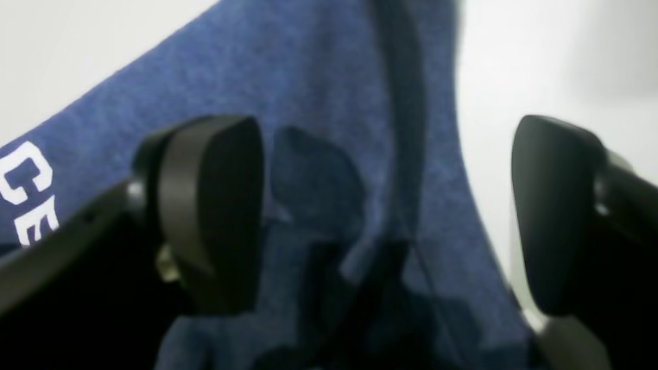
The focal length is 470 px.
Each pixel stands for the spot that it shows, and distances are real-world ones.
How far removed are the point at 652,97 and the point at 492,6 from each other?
0.038 metres

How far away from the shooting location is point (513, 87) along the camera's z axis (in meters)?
0.096

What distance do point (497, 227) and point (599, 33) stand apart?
0.044 meters

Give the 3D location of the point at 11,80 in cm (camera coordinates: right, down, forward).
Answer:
(-11.0, -3.7, 18.8)

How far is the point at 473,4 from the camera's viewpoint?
0.323 ft

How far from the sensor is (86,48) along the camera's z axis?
166 mm

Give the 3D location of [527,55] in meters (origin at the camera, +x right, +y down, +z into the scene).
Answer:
(0.042, -0.027, 0.094)

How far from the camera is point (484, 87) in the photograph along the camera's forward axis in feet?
0.326

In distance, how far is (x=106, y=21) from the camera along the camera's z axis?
6.30 inches

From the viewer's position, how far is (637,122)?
84mm

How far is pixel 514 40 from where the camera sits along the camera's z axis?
0.095 m

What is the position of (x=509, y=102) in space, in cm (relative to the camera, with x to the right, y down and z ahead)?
(3.9, -1.8, 9.7)

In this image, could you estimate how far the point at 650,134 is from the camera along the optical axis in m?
0.083

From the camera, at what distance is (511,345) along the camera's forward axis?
91mm
